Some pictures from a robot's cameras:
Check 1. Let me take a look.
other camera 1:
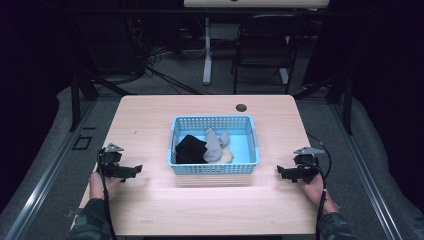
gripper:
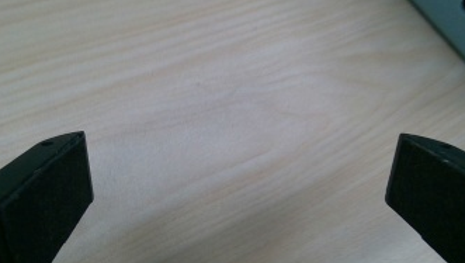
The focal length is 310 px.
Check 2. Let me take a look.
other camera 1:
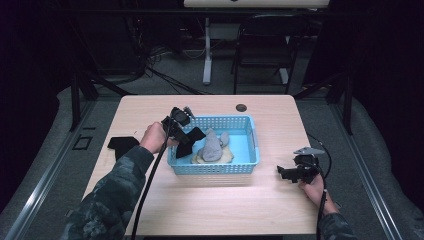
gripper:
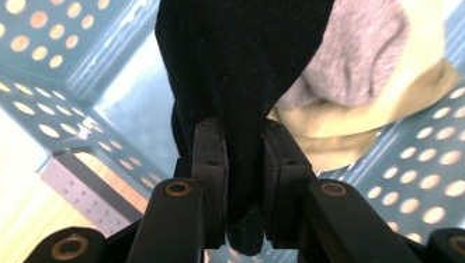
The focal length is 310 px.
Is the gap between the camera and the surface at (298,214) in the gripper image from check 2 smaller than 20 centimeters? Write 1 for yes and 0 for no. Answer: 1
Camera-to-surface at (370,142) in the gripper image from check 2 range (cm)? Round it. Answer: Somewhere near 19 centimeters.
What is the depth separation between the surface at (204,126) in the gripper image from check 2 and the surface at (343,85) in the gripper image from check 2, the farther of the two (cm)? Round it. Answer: Around 6 centimeters deeper.
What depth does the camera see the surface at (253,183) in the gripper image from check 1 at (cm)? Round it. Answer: Its depth is about 13 centimeters.
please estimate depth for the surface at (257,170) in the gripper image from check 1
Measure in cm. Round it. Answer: Its depth is about 13 centimeters.
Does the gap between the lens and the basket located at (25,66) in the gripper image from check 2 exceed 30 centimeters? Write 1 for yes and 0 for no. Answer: 0
